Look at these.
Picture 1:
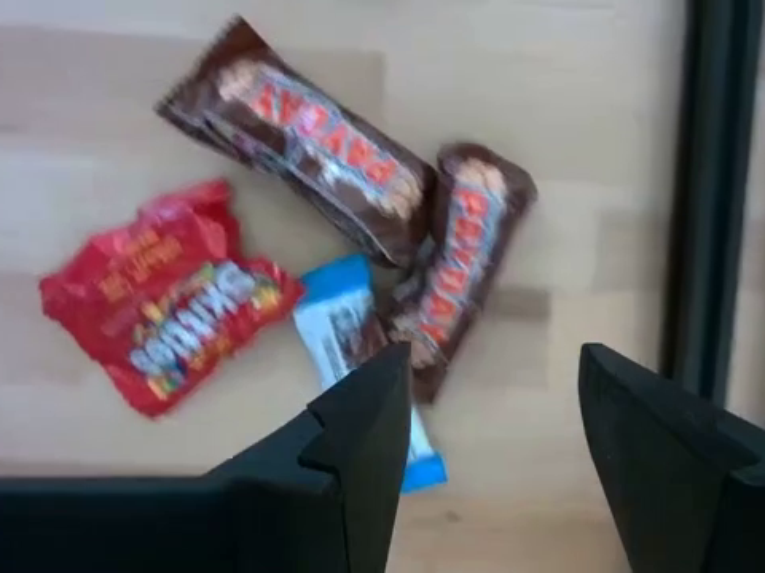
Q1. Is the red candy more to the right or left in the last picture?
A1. left

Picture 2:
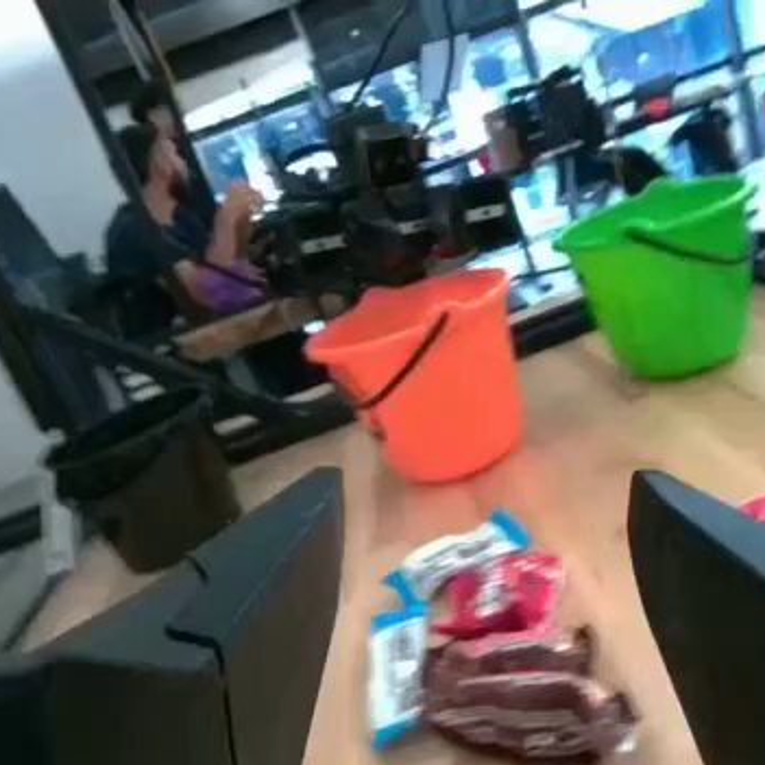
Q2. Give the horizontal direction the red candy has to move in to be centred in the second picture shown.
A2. left

